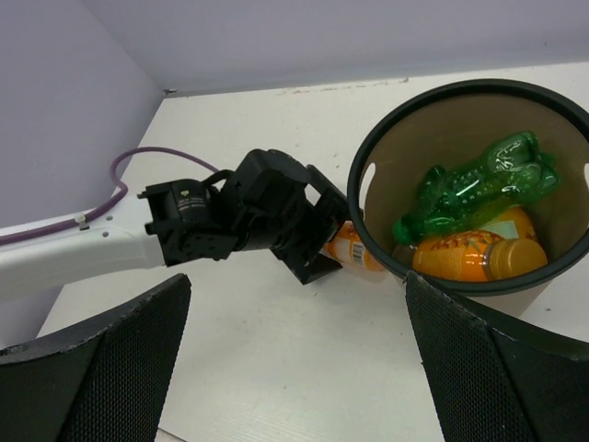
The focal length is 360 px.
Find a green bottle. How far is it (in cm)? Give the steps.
Location: (458, 200)
Edge pixels: (398, 220), (552, 157)
Apparent span = sqrt((552 - 398)^2 + (220 - 157)^2) = 166 px
Actual span ≈ 15.2 cm
Depth = focal length * actual span / apparent span = 360 * 15.2 / 166 = 33.0 cm
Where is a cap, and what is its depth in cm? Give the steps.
Location: (513, 257)
Edge pixels: (489, 262), (543, 250)
Apparent span = sqrt((543 - 489)^2 + (262 - 250)^2) = 55 px
Actual span ≈ 4.3 cm
Depth = focal length * actual span / apparent span = 360 * 4.3 / 55 = 28.1 cm
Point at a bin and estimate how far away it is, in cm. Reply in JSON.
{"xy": [444, 126], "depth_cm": 35.5}
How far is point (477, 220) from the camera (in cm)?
33.4
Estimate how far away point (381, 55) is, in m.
0.704
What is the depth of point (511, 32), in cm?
58.8
